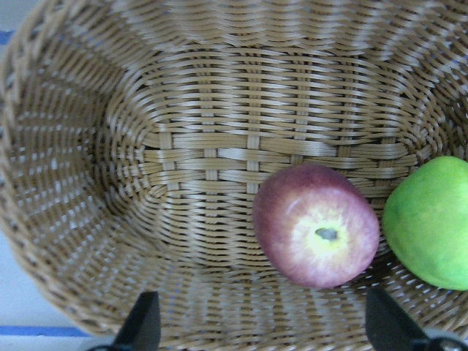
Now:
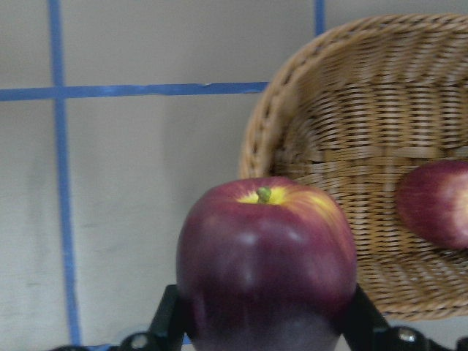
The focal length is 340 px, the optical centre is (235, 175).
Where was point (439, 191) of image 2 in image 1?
[273, 213]
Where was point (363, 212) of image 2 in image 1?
[217, 216]
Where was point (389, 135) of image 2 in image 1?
[256, 120]
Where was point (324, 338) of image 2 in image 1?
out of view
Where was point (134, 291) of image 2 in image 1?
out of view
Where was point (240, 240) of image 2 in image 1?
out of view
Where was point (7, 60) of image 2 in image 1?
out of view
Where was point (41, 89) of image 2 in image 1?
out of view
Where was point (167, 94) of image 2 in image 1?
out of view
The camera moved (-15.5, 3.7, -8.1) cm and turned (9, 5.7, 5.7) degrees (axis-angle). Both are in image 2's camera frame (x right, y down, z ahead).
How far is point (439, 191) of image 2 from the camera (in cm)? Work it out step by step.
Match in image 1: (273, 213)
Lens distortion: small
With the camera's turn undone = (273, 213) rotated by (-9, -5.7, -5.7) degrees = (246, 266)
Parallax in x = 246 - 439 = -193 px
Pixels from centre = 246 - 235 = 11 px
Depth = (focal length * move right - pixels from centre * move ahead) / parallax = (340 * (-15.5) - 11 * (-8.1)) / (-193) = (-5270 - (-89.1)) / (-193) = -5180.9 / (-193) = 26.8 cm
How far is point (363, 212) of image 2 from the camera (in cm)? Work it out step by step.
Match in image 1: (217, 216)
Lens distortion: small
With the camera's turn undone = (217, 216) rotated by (-9, -5.7, -5.7) degrees = (189, 276)
Parallax in x = 189 - 363 = -174 px
Pixels from centre = 189 - 235 = -46 px
Depth = (focal length * move right - pixels from centre * move ahead) / parallax = (340 * (-15.5) - (-46) * (-8.1)) / (-174) = (-5270 - 372.6) / (-174) = -5642.6 / (-174) = 32.4 cm
